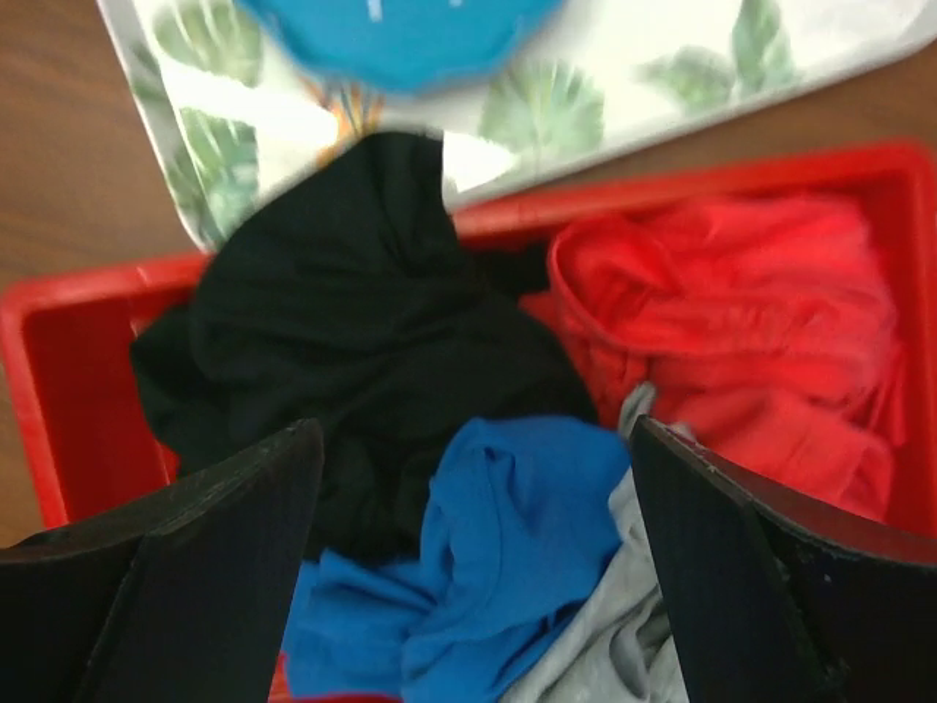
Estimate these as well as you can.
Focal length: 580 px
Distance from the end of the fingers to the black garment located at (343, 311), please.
roughly 113 mm
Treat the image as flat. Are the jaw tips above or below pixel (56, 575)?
above
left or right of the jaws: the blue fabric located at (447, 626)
left
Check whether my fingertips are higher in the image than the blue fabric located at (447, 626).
yes
